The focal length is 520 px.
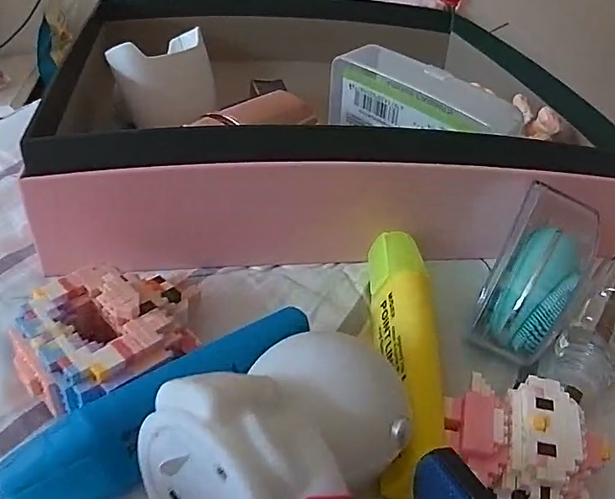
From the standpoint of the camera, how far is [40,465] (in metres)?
0.11

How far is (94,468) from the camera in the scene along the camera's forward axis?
11.3cm

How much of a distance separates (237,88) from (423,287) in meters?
0.21

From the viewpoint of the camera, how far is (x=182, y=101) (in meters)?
0.24

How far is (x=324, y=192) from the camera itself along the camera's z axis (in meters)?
0.19

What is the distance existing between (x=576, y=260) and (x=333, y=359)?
0.368ft

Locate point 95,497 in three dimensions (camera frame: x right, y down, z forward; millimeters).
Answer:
(-52, 63, 113)

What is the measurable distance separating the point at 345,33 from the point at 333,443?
1.149ft

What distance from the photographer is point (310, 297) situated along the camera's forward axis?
19.4 centimetres

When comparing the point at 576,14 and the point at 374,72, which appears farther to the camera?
the point at 576,14

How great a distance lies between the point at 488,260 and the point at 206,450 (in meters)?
0.17

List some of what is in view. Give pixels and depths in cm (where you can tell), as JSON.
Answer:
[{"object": "blue marker", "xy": [123, 423], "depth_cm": 12.1}, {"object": "white toy lamp", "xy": [258, 465], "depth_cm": 8.9}, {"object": "clear case", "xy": [536, 280]}, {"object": "pink box", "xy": [292, 212], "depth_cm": 19.2}, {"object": "yellow highlighter", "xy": [406, 330], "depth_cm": 16.2}, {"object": "glass jar", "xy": [608, 322]}]

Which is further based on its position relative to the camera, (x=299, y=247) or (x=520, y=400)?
(x=299, y=247)

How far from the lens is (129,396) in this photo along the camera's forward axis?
12.5 cm

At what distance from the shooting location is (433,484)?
0.10 meters

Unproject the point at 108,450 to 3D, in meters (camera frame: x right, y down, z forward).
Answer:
(-0.049, 0.050, 0.116)

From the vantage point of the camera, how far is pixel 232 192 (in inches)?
7.14

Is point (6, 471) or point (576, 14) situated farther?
point (576, 14)
